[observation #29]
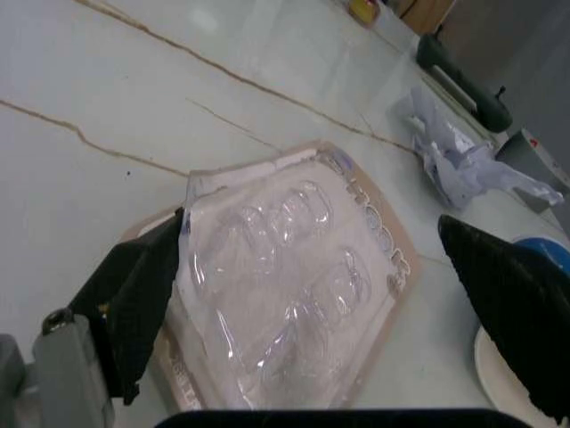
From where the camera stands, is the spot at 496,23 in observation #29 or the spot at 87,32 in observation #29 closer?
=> The spot at 87,32 in observation #29, I think.
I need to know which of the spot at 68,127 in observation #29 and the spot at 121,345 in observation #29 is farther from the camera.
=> The spot at 68,127 in observation #29 lies farther out.
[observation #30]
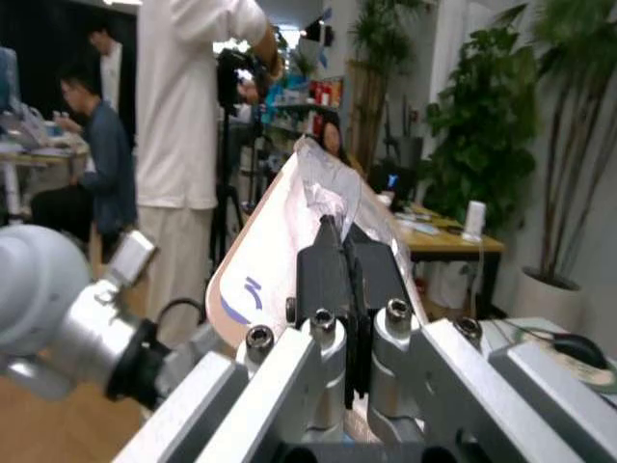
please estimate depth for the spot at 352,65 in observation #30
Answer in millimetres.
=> Maybe 3876 mm.
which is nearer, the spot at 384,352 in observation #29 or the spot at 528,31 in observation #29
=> That would be the spot at 384,352 in observation #29.
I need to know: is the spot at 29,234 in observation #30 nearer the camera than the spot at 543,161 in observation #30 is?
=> Yes.
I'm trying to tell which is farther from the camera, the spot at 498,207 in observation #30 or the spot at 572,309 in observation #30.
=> The spot at 498,207 in observation #30, I'd say.
